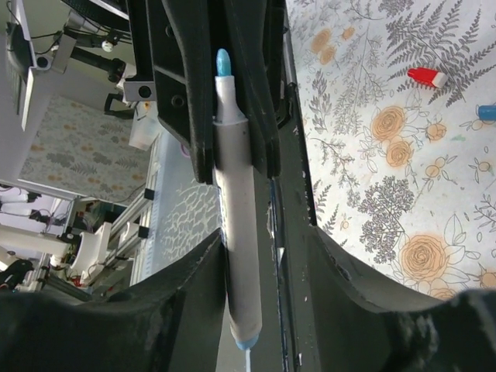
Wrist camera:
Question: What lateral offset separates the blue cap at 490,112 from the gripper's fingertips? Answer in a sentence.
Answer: The sideways correction needed to align the end effector with the blue cap at 490,112 is 18 cm to the right.

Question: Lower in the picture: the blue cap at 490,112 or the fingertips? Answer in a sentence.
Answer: The fingertips are lower in the picture.

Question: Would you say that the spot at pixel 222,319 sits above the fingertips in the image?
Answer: No.

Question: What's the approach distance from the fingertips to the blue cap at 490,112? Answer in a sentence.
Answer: Ignoring sideways offset, the blue cap at 490,112 is ahead of the fingertips along the gripper's pointing direction by 14 cm.

